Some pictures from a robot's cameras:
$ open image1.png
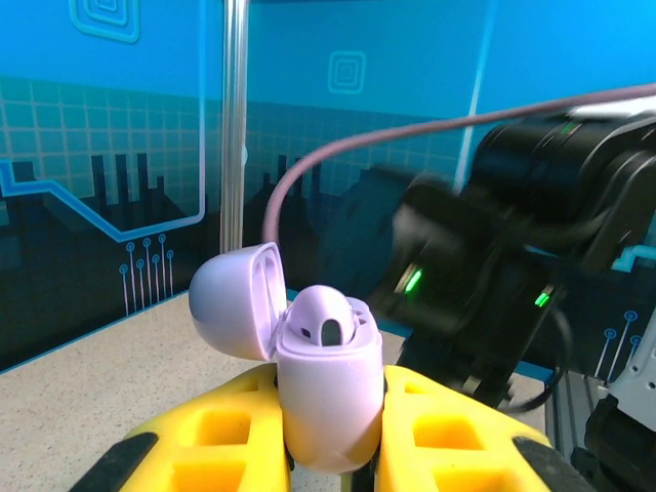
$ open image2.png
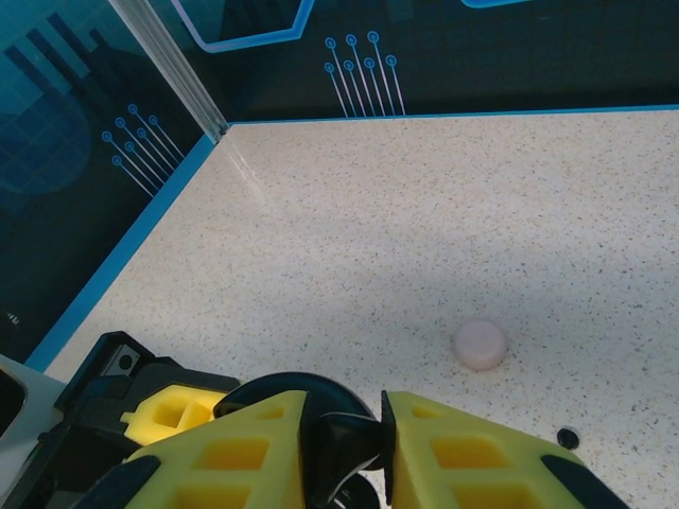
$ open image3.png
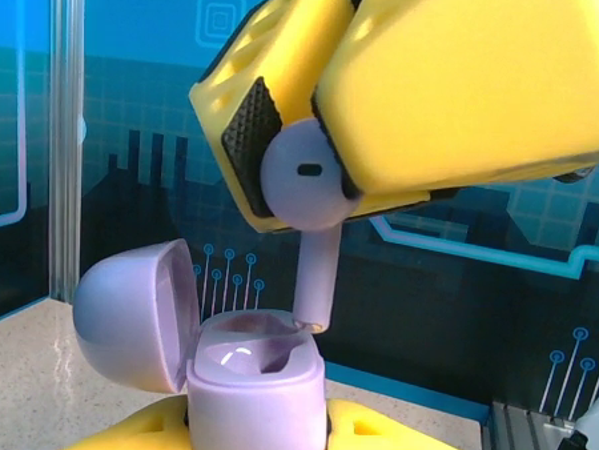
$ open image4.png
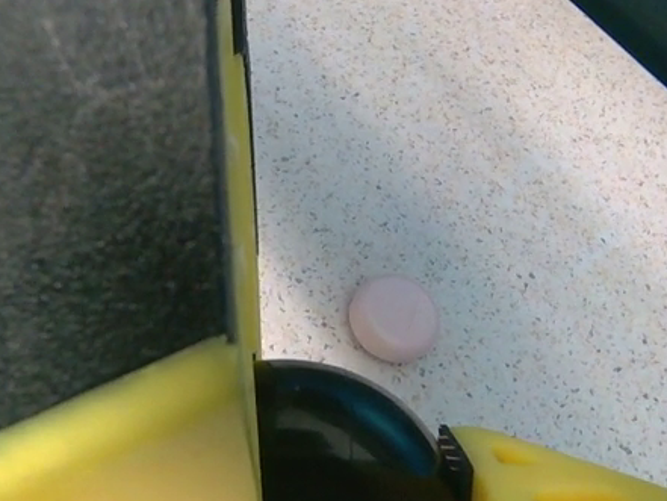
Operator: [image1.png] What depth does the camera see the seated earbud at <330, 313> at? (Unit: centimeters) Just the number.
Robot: 7.0
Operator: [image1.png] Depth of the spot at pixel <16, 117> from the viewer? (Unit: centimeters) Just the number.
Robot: 54.2
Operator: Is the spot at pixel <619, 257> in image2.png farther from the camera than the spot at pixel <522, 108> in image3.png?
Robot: yes
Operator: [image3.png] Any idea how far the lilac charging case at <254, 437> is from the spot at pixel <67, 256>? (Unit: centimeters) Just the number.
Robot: 90.7
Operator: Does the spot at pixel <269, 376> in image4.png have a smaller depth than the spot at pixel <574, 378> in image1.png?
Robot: yes
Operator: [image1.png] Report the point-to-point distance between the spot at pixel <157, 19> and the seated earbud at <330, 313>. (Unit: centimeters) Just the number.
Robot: 80.4
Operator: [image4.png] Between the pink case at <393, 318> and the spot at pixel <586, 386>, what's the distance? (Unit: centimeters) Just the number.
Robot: 12.3
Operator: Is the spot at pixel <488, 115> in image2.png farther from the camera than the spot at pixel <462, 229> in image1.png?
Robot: yes
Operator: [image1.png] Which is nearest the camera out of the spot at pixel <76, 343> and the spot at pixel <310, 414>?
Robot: spot at pixel <310, 414>
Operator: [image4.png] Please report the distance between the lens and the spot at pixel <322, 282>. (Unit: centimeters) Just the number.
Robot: 34.0
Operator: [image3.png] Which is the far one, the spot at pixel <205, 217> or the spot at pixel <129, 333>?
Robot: spot at pixel <205, 217>
